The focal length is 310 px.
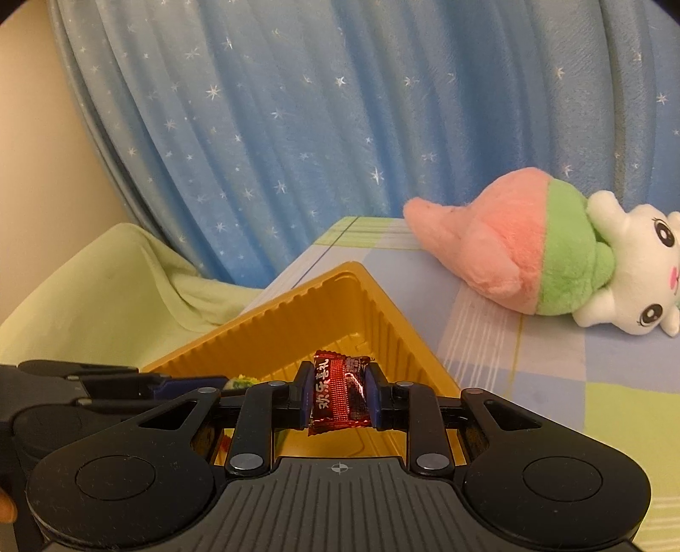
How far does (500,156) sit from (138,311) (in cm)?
116.1

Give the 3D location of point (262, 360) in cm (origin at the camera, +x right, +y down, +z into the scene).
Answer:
(-7.8, 6.8, 31.4)

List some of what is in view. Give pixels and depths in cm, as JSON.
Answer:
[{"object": "gold tray", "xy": [298, 314], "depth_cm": 30.5}]

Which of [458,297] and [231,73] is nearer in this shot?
[458,297]

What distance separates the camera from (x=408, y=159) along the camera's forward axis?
490 mm

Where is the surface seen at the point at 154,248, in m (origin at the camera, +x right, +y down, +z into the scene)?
(-0.673, -0.164, 1.011)

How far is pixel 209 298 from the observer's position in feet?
2.998

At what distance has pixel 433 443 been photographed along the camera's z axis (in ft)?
0.209

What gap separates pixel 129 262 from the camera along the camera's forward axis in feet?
3.070

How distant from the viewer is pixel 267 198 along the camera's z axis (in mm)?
705

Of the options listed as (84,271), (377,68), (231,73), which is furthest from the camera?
(84,271)

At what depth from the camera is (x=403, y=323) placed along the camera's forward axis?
0.232 m

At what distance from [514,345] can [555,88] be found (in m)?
0.307

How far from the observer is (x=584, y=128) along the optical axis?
0.260 m

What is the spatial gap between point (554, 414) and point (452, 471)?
21.4 cm

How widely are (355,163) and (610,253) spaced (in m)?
0.441

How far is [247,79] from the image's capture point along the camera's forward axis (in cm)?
51.4

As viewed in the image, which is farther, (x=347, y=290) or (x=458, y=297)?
(x=458, y=297)
